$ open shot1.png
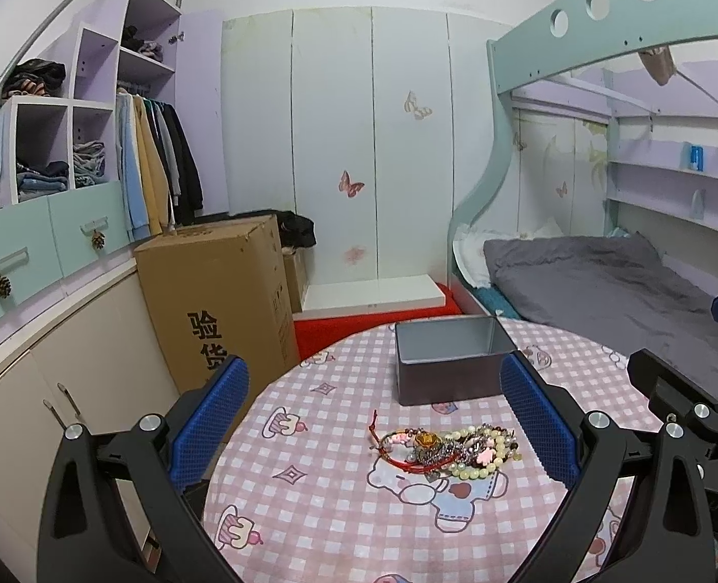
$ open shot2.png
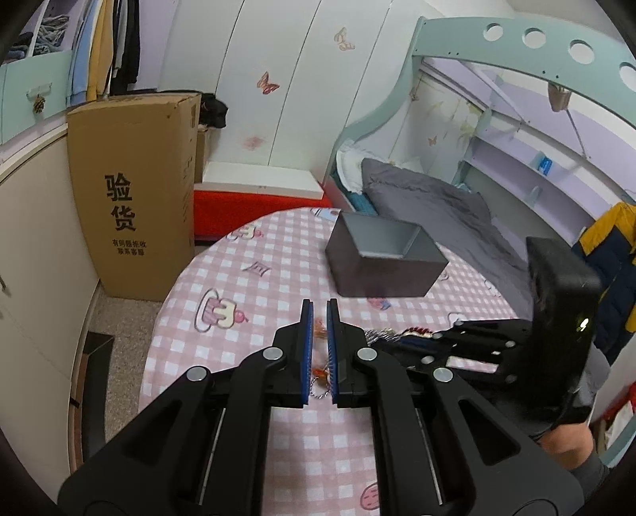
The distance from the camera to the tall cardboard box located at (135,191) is 0.602 m.
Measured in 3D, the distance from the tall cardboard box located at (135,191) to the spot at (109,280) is 0.487 m.
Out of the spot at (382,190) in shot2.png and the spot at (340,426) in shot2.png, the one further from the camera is the spot at (382,190) in shot2.png.
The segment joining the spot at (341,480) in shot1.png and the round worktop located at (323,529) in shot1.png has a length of 0.059 m.
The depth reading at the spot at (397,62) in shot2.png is 1.139 m.
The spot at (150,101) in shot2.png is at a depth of 0.487 m.
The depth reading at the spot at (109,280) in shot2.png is 0.762 m.
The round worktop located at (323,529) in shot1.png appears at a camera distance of 0.213 m.
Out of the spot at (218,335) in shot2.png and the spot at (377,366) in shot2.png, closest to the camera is the spot at (377,366) in shot2.png.
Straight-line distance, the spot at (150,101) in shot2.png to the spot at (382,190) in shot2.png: 1.077 m.
